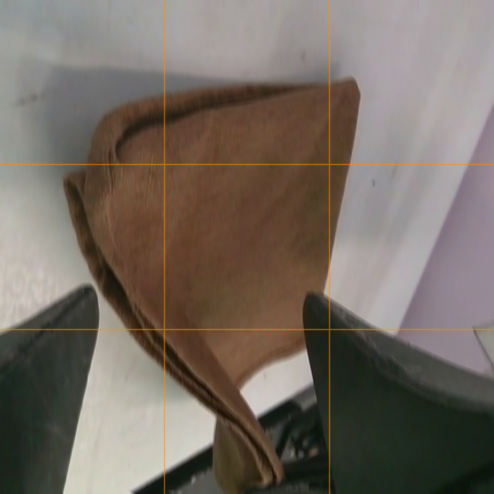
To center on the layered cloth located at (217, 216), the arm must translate right.
